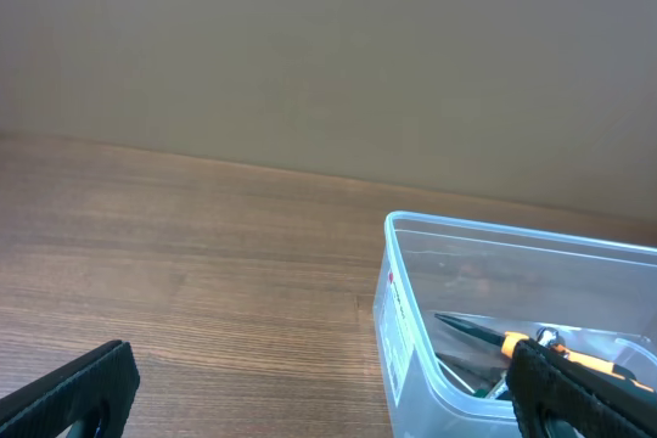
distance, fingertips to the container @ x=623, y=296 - 40 cm
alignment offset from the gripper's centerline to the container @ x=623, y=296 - right by 28 cm / down by 16 cm
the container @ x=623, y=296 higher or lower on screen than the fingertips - higher
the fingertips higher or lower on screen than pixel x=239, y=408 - higher
